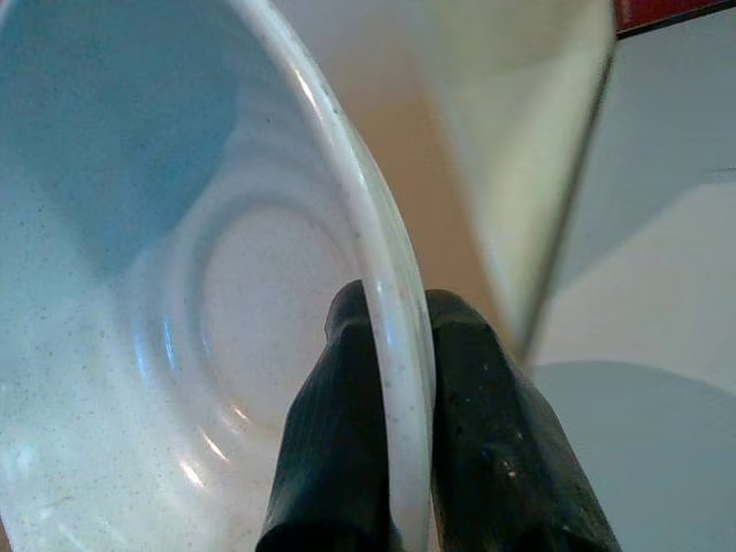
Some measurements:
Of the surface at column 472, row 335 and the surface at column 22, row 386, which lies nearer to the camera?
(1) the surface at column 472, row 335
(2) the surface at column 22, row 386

1

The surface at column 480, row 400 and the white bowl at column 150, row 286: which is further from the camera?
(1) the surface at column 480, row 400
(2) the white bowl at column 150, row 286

2

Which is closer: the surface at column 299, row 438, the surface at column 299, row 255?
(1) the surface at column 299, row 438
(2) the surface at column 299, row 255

1

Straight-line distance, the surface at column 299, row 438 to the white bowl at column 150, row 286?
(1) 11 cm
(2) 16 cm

1

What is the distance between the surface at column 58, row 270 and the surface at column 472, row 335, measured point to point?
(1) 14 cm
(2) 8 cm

1

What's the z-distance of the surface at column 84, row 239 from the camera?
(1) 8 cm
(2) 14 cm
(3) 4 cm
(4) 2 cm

2

